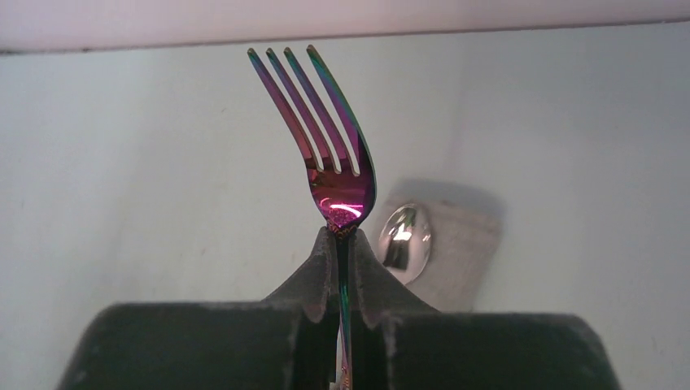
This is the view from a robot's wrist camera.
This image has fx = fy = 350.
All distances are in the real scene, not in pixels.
* **Euclidean point (669,242)–point (612,175):** 5.8 centimetres
* **straight-line distance point (475,210) to point (252,158):** 22.9 centimetres
* **real distance point (52,304) to point (188,149):** 24.7 centimetres
